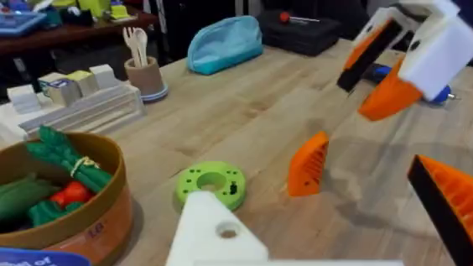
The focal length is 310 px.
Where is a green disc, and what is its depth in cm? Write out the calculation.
Location: (215, 176)
Edge pixels: (178, 181), (245, 187)
Apparent span = sqrt((245 - 178)^2 + (187 - 181)^2) = 67 px
Real span: about 8.6 cm
Distance = focal length * real span / apparent span = 310 * 8.6 / 67 = 39.8 cm
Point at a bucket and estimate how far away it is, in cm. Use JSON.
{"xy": [54, 254], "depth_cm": 25.2}
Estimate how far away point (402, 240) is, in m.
0.351
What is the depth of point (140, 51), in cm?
57.5
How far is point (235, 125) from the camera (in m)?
0.533
